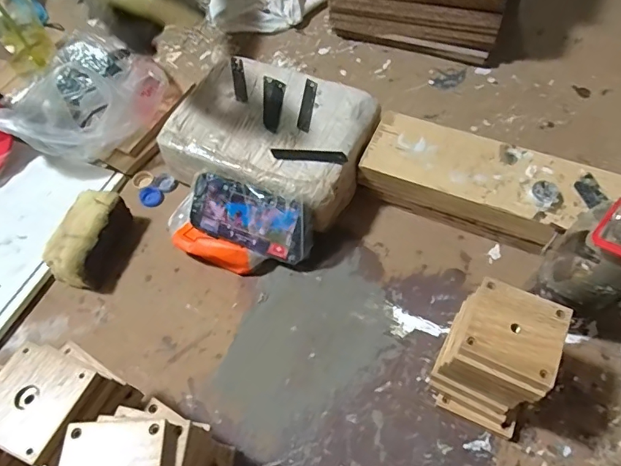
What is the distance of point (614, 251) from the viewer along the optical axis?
0.434 m

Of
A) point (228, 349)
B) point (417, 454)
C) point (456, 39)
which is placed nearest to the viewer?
point (417, 454)

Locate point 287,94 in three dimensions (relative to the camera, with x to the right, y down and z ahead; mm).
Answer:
(-34, -200, 675)

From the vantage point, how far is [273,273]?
0.639 meters

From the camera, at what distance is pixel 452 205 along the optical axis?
625mm

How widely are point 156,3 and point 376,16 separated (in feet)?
1.468

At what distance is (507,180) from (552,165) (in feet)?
0.218

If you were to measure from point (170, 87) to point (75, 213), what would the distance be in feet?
0.911

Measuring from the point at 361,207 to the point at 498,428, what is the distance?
1.093ft

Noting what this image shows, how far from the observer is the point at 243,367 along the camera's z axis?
571 mm

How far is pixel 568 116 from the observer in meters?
0.743

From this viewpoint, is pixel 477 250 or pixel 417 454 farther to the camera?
pixel 477 250

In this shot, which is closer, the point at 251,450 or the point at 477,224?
the point at 251,450

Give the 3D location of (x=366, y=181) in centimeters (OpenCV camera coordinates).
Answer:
(7.9, -7.3, 66.1)

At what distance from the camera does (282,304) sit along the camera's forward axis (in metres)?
0.617

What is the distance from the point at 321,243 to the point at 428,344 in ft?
0.638

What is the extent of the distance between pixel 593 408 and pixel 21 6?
1.164 metres

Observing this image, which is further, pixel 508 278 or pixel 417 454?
pixel 508 278

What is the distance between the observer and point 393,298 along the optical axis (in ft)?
2.010

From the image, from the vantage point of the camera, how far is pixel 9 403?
0.399 metres

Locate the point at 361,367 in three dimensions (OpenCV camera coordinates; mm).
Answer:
(61, 163, 567)

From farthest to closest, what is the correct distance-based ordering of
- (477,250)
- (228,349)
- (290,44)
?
(290,44) → (477,250) → (228,349)

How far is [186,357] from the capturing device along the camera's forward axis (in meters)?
0.579
